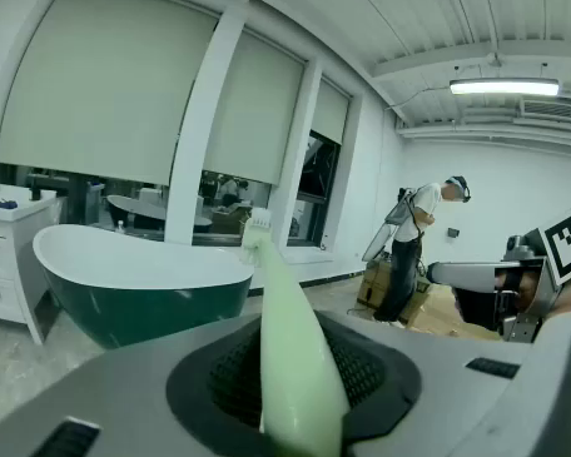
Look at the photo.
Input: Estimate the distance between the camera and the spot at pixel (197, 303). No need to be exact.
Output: 0.9 metres
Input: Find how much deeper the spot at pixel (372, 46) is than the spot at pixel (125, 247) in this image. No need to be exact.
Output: 0.4 metres
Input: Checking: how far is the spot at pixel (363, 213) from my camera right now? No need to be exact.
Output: 2.6 metres
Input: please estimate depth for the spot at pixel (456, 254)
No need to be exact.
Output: 2.3 metres
